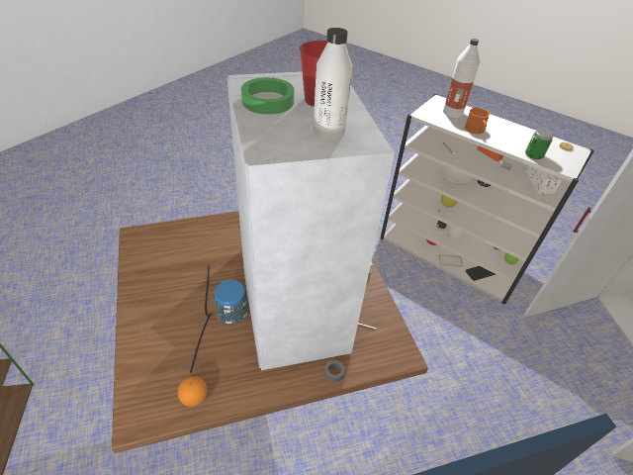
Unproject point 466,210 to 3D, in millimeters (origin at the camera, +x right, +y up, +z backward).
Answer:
(733, 133, -2136)

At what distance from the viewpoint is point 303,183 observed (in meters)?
0.712

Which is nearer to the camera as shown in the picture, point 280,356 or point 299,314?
point 299,314

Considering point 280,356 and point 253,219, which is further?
point 280,356

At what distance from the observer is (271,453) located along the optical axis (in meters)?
1.576

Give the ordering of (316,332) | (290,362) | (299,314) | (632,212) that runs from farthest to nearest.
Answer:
(632,212) > (290,362) > (316,332) > (299,314)

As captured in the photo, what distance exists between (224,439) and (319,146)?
1.303 meters

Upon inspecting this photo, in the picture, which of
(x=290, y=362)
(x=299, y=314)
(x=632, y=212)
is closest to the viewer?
(x=299, y=314)

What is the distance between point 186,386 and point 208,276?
1.238 ft

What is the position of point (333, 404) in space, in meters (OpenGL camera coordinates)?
(0.068, -0.657, -1.720)

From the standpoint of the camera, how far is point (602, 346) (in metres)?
1.983

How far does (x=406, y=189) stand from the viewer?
87.71 inches

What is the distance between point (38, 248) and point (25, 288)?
0.259 m

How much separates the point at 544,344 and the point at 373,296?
1145 mm

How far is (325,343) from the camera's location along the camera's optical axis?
1.083m

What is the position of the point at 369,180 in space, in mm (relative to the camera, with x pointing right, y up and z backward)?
(90, 97, -742)

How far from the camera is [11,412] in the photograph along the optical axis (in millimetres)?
1617

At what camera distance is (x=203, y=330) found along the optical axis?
1167mm

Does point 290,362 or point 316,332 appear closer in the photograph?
point 316,332

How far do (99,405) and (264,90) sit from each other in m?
1.437

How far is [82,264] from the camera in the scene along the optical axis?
2.153 meters

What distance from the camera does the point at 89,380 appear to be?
173.3cm

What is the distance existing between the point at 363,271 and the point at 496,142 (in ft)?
3.781
